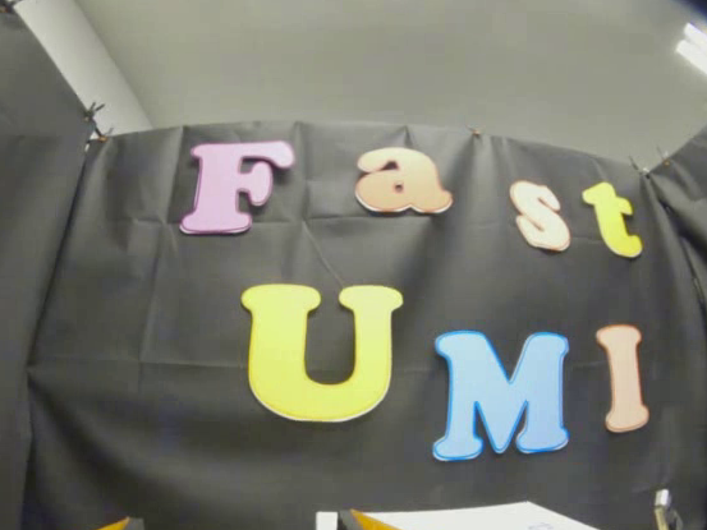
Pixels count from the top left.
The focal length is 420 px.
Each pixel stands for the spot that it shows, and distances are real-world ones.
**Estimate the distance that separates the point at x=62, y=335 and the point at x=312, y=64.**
~224.2 cm

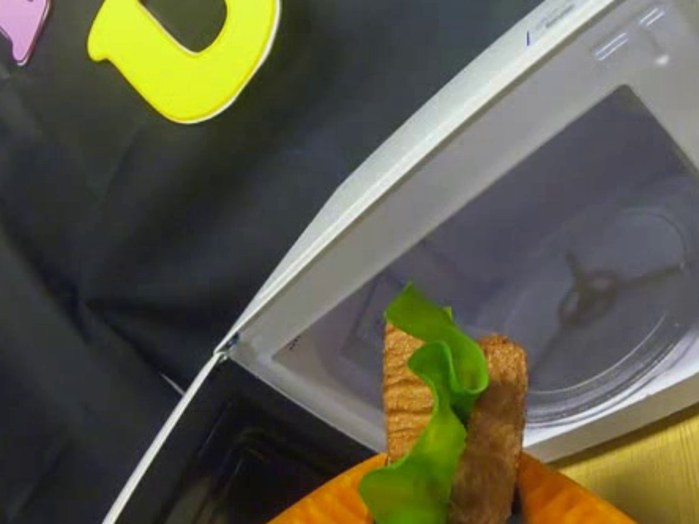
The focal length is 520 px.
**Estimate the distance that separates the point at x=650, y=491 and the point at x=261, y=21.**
~63.4 cm

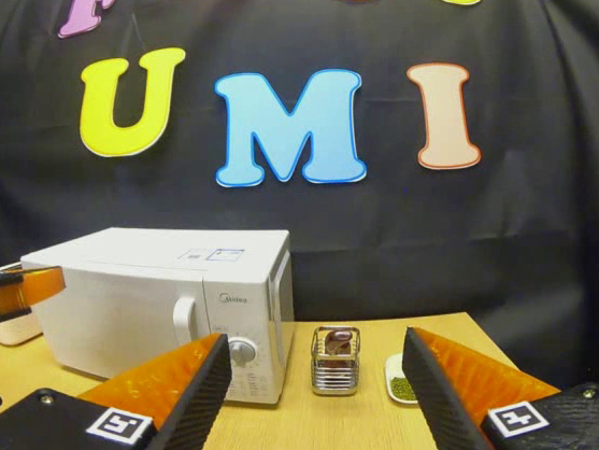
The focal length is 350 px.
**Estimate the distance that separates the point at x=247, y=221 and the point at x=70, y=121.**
~61.2 cm

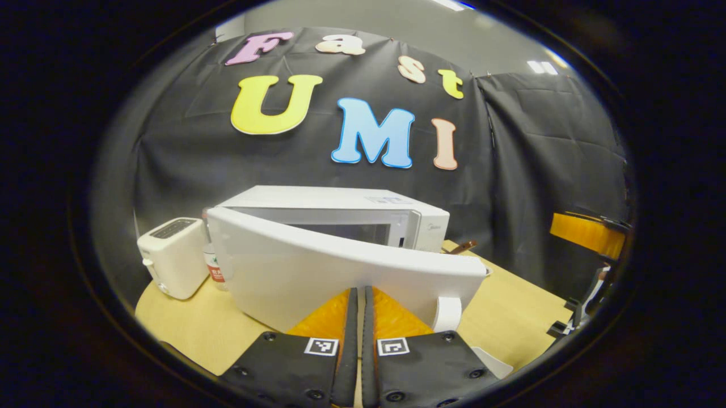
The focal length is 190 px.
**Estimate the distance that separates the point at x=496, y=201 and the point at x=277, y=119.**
~124.8 cm

